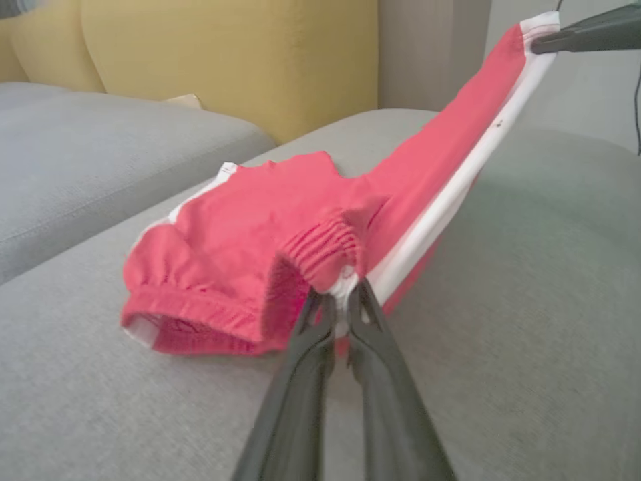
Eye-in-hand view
The point at column 350, row 63 or the garment at column 226, row 220: which one is farther away from the camera?

point at column 350, row 63

Out of the point at column 123, row 200 and the point at column 169, row 365, which one is the farther away?

point at column 123, row 200

Q: distance between the point at column 597, row 336 and the garment at column 226, row 220 in mm?

306

What's the depth of the point at column 597, row 336 in this frame in mm?

206

Which sits in front relative to the camera, the point at column 193, row 100 or the point at column 440, row 52?

point at column 440, row 52

Depth estimate for the point at column 459, row 316, please. Answer in mm.

213

Estimate the distance that separates the point at column 350, row 63 and the point at column 169, row 365. Answer in mm.

751

